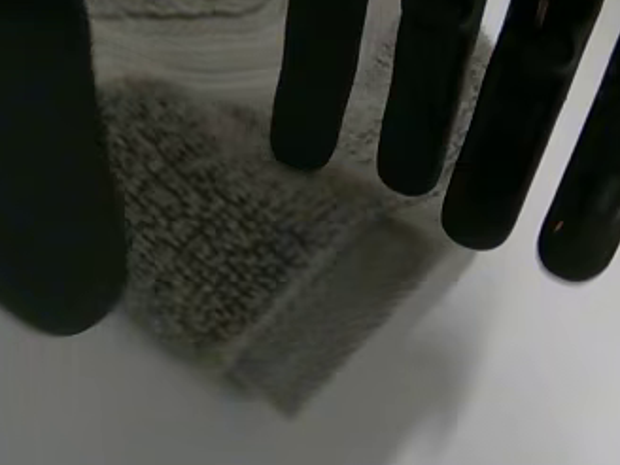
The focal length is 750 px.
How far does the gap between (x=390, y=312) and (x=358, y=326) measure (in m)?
0.01

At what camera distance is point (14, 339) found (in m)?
0.13

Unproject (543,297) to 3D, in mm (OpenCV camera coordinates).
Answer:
(75, 21, 238)

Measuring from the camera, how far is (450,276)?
215 mm

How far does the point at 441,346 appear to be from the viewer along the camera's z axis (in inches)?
7.69

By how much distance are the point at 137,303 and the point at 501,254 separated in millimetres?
131

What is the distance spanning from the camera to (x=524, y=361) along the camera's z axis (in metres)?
0.21

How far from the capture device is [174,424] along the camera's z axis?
13.8cm

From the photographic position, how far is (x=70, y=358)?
13.6 cm

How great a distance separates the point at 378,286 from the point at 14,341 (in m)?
0.09

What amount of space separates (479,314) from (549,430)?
0.04 meters

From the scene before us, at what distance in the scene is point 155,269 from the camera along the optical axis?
16.0 centimetres

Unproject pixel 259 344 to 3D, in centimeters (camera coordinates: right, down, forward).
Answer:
(-1.1, 2.5, 16.2)

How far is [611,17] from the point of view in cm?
54.0

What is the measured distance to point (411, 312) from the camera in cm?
19.5

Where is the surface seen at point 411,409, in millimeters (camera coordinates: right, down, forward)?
(24, 42, 174)
